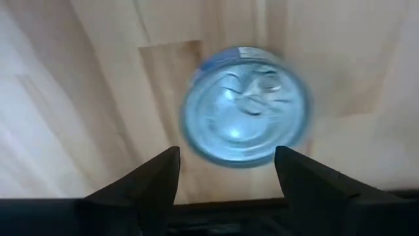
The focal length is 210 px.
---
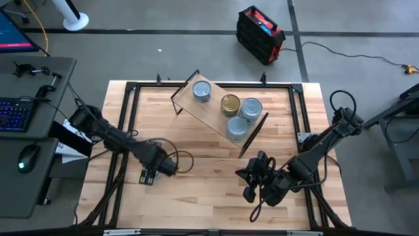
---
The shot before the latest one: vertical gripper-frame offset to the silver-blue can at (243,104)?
I'd say 1.3 cm up.
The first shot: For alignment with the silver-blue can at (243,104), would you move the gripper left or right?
Right!
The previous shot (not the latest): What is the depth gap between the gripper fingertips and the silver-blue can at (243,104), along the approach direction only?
I'd say 5.2 cm.
